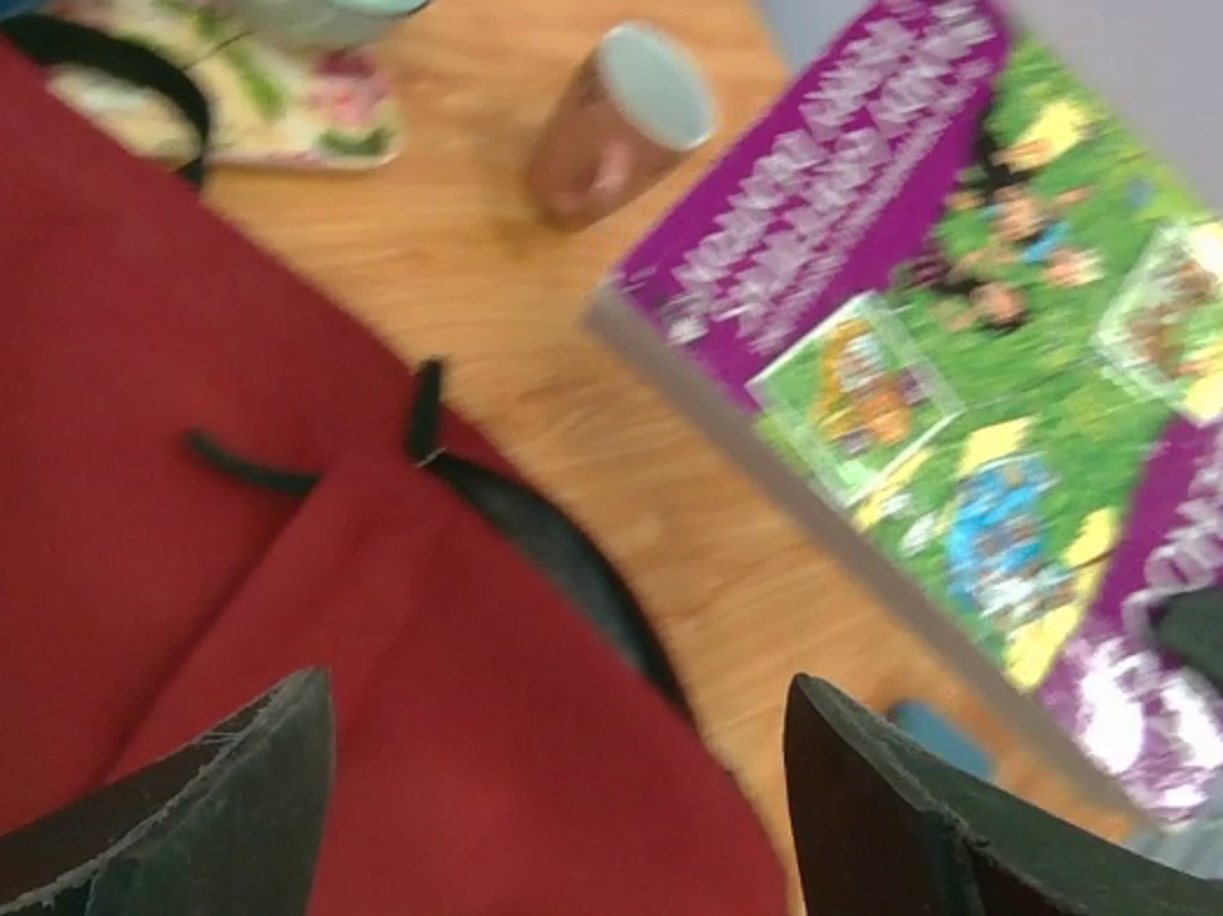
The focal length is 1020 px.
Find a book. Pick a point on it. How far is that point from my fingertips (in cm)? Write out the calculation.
Where the fingertips would meet: at (558, 692), depth ≈ 14.9 cm
Book: at (940, 304), depth ≈ 24.4 cm
Forward = object depth - fingertip depth = 24.4 - 14.9 = 9.5 cm
Right of the fingertips ≈ 9.1 cm
Down from the fingertips ≈ -8.2 cm
Straight-line distance = √(forward² + right² + down²) = √(9.5² + 9.1² + (-8.2)²) = 15.5 cm
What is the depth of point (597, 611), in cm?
38.8
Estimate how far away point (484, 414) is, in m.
0.464
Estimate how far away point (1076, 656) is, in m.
0.246
